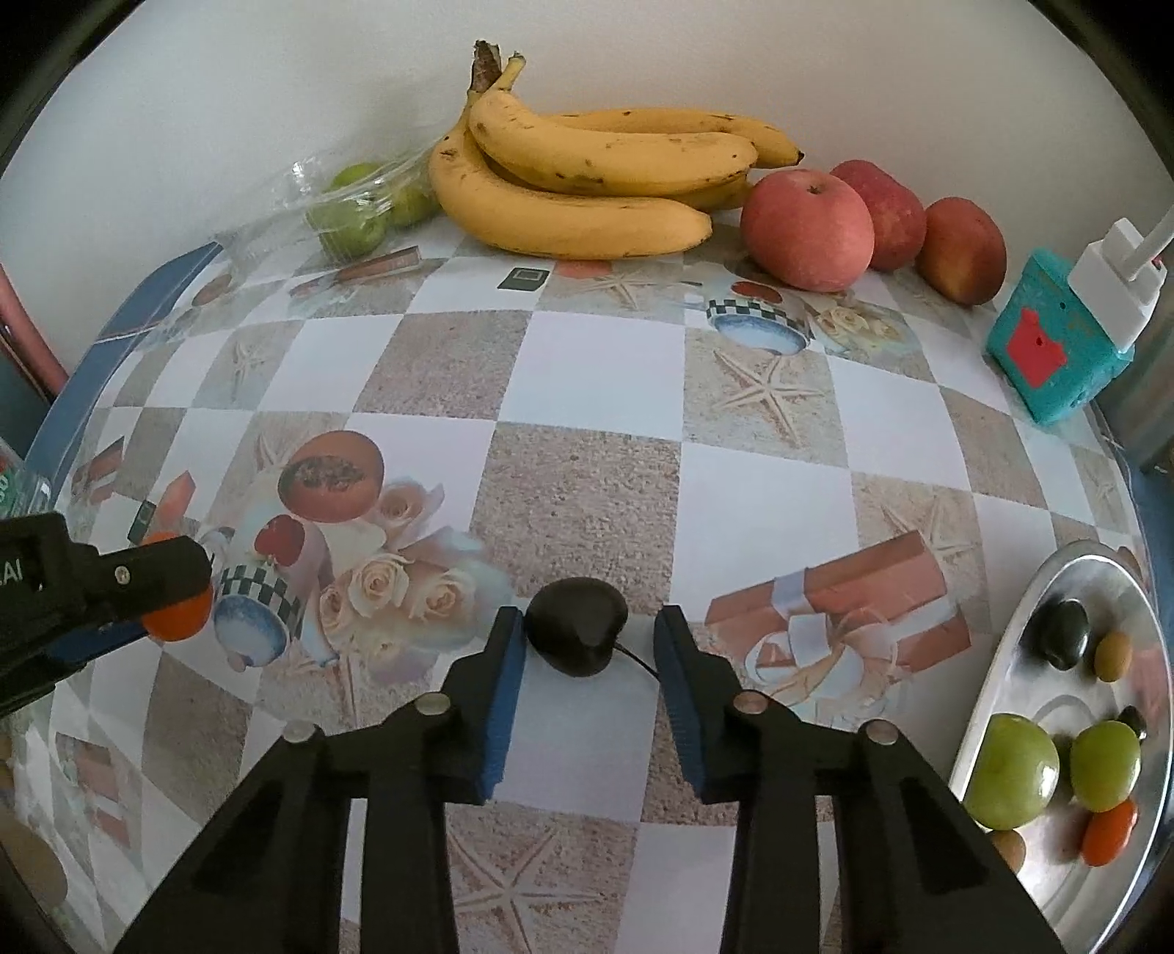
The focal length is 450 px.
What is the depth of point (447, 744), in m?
0.07
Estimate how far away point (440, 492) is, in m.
0.15
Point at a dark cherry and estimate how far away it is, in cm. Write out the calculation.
Location: (579, 635)
Endpoints: (553, 668), (593, 578)
Span in pixels = √((593 − 553)² + (668 − 578)²) = 98 px
Actual span ≈ 2.6 cm
Depth = focal length × actual span ÷ span in pixels = 450 × 2.6 ÷ 98 = 11.9 cm
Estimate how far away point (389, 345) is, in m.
0.18
